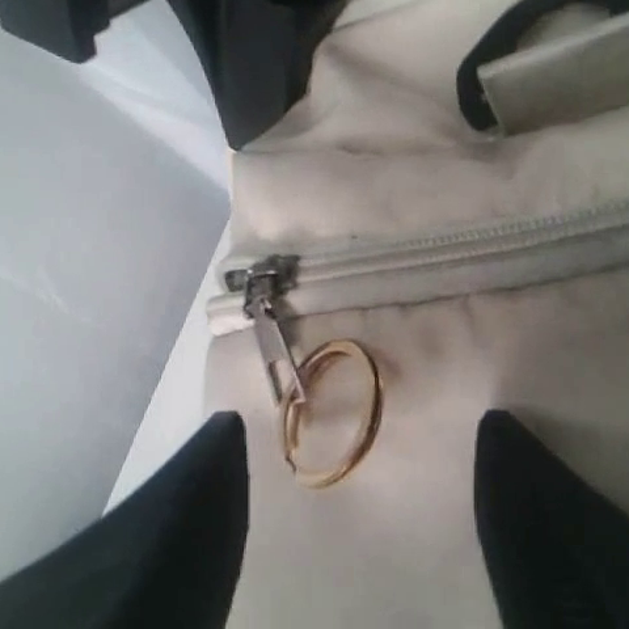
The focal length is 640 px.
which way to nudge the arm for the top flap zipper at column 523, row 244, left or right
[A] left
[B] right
B
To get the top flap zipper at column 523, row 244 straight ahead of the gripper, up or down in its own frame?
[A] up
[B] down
A
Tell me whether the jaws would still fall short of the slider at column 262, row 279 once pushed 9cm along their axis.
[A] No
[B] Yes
A
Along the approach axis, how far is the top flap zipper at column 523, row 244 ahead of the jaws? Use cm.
1.6cm
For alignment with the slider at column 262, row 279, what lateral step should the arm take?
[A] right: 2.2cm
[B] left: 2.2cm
B
